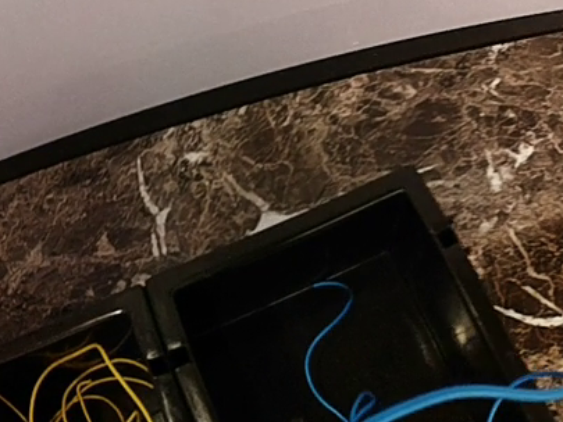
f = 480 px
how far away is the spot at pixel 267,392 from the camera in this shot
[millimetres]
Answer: around 235 millimetres
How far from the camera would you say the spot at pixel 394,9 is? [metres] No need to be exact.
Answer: around 0.30 metres
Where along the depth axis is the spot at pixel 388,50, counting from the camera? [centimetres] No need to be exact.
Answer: around 32 centimetres
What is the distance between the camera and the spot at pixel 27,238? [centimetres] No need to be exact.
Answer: around 29 centimetres
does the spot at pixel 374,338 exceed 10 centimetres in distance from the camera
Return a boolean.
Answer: true
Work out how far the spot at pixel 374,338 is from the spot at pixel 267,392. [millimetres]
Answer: around 62 millimetres
